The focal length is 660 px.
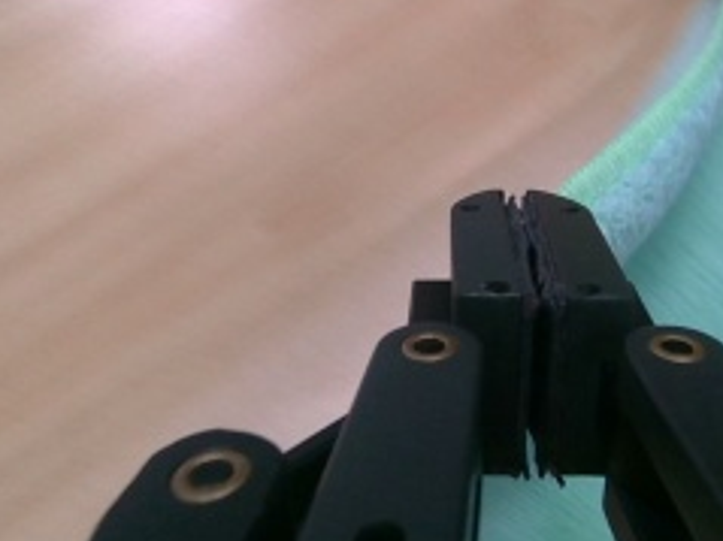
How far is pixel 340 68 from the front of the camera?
0.829 feet

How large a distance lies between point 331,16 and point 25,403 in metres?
0.173

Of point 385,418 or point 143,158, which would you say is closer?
point 385,418

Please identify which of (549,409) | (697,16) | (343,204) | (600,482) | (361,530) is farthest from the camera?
(697,16)

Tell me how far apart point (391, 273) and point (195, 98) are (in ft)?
0.340

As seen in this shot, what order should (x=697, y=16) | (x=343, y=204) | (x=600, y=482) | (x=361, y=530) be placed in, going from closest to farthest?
(x=361, y=530), (x=600, y=482), (x=343, y=204), (x=697, y=16)

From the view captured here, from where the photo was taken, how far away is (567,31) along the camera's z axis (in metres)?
0.251

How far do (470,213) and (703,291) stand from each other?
11.8cm

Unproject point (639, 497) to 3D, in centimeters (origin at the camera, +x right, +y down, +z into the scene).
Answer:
(3.3, 2.7, 7.5)

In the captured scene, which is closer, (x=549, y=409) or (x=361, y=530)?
(x=361, y=530)

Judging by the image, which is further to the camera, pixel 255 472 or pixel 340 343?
pixel 340 343

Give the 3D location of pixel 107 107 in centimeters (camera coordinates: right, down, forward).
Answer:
(-9.1, -6.0, 25.4)

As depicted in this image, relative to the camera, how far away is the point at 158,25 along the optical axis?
0.271 metres

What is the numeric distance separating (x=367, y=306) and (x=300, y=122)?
7.7 centimetres

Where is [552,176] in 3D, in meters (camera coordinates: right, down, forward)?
(0.067, -0.033, 0.222)

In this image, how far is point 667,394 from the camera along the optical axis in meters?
0.065

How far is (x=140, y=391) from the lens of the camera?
204 mm

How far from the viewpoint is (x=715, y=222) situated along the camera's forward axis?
8.15 inches

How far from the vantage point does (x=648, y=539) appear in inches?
2.76

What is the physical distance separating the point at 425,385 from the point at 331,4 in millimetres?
231

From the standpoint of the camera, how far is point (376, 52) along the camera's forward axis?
254 mm

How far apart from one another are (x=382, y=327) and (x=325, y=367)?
0.068 ft

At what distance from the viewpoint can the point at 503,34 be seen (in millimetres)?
253
